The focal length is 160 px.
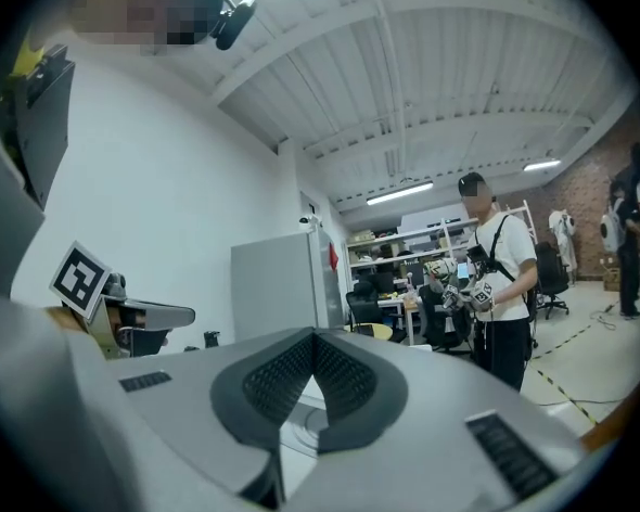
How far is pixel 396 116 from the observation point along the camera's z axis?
4.917ft

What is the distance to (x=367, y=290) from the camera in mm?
2360

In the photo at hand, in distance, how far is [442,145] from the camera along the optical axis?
6.392 ft

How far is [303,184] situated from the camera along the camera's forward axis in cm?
174.6

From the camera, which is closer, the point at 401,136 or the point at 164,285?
the point at 164,285

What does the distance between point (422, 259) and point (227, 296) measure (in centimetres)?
327.2

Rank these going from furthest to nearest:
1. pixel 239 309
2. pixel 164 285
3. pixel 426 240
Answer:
pixel 426 240 → pixel 239 309 → pixel 164 285

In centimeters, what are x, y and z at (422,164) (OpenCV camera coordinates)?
(186.9, -162.6, 245.4)

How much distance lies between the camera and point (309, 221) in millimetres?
1058

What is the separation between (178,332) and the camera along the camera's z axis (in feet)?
2.078

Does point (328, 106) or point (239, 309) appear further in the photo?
point (328, 106)

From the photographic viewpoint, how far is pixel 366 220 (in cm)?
391.8

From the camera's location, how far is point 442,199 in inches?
123.08

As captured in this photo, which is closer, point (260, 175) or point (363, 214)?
point (260, 175)

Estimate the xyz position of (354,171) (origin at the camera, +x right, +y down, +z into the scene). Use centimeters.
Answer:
(61.1, -146.9, 265.0)

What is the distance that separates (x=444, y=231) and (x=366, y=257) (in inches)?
67.20

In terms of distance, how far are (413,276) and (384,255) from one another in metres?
1.253

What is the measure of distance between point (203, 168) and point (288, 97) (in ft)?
3.746

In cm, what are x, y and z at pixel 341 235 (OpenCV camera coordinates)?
(48.2, -45.3, 368.1)

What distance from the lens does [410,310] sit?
6.209ft

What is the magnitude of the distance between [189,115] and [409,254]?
3.668 meters

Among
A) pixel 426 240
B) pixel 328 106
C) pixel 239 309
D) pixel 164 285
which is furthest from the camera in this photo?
pixel 426 240

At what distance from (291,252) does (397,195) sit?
102.47 inches
